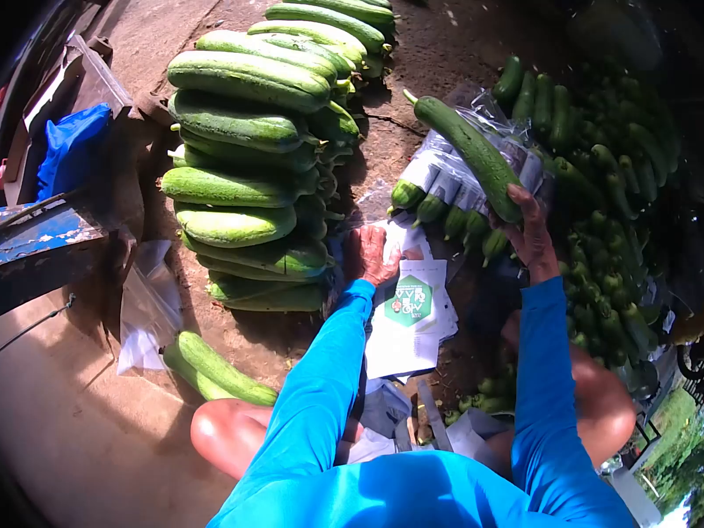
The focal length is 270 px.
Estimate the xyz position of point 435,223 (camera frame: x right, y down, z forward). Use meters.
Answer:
(0.179, -0.088, 0.561)

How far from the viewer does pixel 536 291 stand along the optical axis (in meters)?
0.323

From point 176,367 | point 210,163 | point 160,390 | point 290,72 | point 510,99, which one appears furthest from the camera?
point 160,390

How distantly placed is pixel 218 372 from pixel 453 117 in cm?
71.0

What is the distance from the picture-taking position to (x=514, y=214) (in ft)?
1.050

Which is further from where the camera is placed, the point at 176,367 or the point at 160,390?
the point at 160,390

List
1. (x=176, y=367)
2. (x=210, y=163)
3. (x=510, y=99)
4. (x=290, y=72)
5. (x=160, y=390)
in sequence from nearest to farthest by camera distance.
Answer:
(x=290, y=72)
(x=210, y=163)
(x=510, y=99)
(x=176, y=367)
(x=160, y=390)

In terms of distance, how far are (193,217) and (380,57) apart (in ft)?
1.689

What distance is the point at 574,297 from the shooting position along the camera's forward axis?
0.515 meters

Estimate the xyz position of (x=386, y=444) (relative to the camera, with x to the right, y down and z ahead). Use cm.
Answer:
(6.2, 35.3, 44.0)

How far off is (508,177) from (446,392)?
61.9 cm

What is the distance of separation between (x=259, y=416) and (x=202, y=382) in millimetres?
327

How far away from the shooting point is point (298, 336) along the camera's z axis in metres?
0.625

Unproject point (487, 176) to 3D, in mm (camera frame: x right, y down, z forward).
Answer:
(187, -125, 328)

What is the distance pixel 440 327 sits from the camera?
625mm

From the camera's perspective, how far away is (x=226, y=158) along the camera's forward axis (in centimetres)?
31.8

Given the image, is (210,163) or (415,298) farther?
(415,298)

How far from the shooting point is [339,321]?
0.456 meters

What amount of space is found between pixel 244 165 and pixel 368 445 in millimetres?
513

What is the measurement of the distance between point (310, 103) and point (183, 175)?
21.9 centimetres

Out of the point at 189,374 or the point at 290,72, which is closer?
the point at 290,72

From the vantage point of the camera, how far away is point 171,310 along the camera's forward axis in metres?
0.595

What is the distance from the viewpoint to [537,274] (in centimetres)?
32.8
